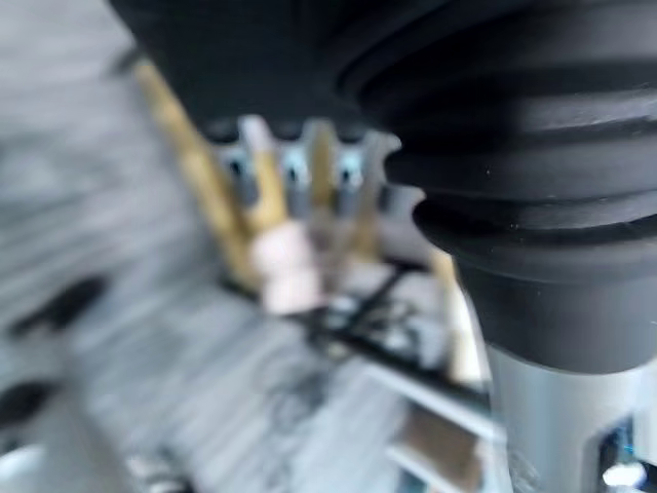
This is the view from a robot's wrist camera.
At what distance from the camera does the spot at (x=524, y=227) appear in m? Leave out the unit. Answer: 0.069
What distance separates the spot at (x=365, y=28) from the camera in m? Leave out the unit. Answer: 0.060
What is the distance between the camera and the spot at (x=160, y=316) in m? Leave out the unit. Answer: 0.760
Calculate the distance from the spot at (x=524, y=227) to the spot at (x=574, y=93). Report lengths in m. Leave out the unit. Answer: 0.026
Depth of the spot at (x=574, y=93) from the viewer in m? Leave out the unit. Answer: 0.052
does the camera sit more than 0.03 m from the spot at (x=524, y=44)
Return a boolean. Answer: true
How far is the spot at (x=187, y=401) from me, looking through this camera in m? Leave out the unit. Answer: 0.873
The spot at (x=208, y=456) is less than 0.42 m from camera, true? Return a boolean. Answer: false
